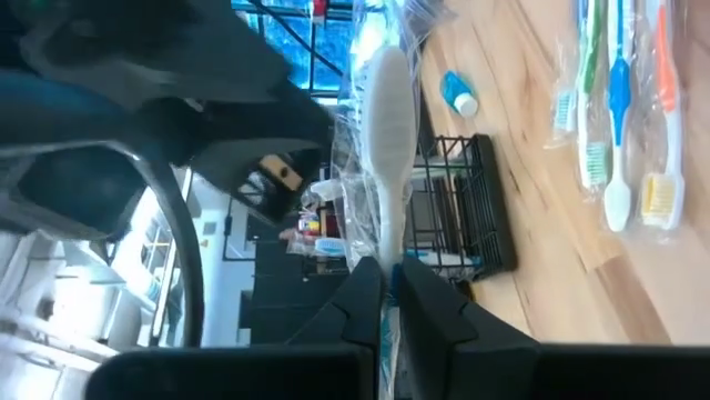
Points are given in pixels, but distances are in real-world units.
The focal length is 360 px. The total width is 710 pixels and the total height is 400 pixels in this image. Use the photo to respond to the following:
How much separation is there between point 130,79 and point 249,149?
0.149 feet

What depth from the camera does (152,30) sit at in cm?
12.0

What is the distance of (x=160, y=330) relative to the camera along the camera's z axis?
153.24 inches

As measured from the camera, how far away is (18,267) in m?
2.799

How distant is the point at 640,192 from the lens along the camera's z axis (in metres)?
0.219

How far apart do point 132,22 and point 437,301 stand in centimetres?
13.0

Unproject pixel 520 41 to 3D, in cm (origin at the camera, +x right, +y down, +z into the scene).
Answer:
(15.9, -15.7, 34.6)

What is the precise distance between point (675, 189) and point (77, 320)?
4354 mm

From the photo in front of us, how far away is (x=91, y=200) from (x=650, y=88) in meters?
0.304

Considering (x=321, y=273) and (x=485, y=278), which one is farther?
(x=321, y=273)

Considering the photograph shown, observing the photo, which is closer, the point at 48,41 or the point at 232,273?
the point at 48,41

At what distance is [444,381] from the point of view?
63mm

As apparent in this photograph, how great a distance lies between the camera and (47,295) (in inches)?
120.87

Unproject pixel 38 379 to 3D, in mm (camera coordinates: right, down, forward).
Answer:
(-2549, 1405, 2846)

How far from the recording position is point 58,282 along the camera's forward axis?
3305 mm

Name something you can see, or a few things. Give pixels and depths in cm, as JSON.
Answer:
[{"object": "small blue tube", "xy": [456, 96], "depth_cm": 45.4}, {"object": "toothbrushing station", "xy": [459, 207], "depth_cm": 44.0}, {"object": "wrapped white toothbrush", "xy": [386, 272], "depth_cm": 9.5}]

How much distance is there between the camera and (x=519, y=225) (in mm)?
346
